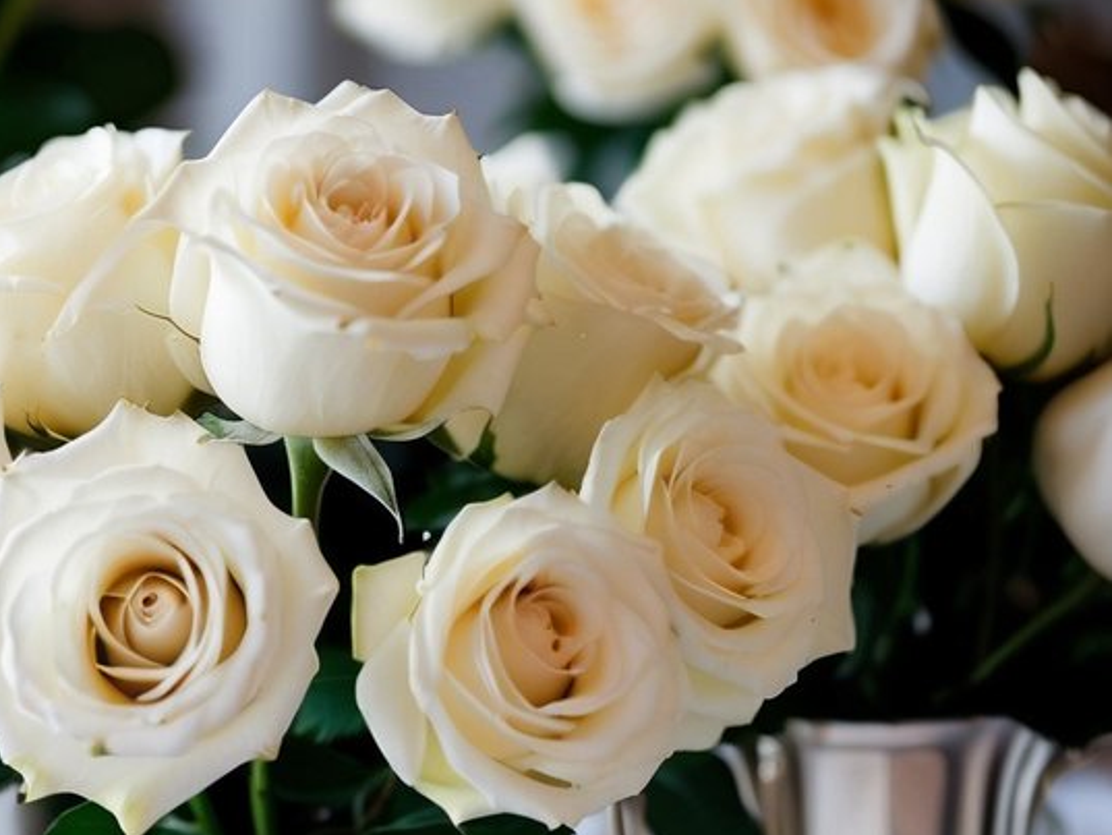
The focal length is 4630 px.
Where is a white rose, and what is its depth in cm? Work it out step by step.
Position in the image: (135, 618)
Edges: (127, 833), (170, 417)
Apparent span = √((170 − 127)² + (833 − 417)²) = 418 px
Actual span ≈ 7.8 cm
Distance = focal length × actual span / apparent span = 4630 × 7.8 / 418 = 86.4 cm
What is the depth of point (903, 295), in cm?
101.2
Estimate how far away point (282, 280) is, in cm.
85.9
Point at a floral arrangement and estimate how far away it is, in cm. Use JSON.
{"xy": [280, 529], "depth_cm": 86.0}
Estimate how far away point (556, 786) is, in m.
0.88
